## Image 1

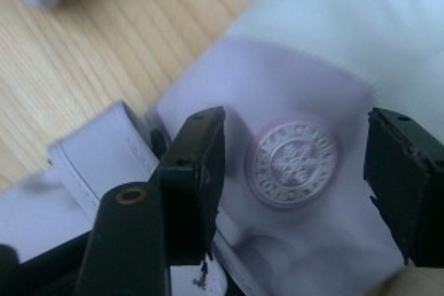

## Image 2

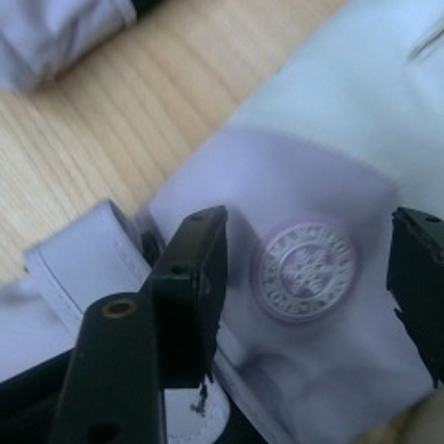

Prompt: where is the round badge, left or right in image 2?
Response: right

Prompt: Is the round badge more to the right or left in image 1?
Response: right

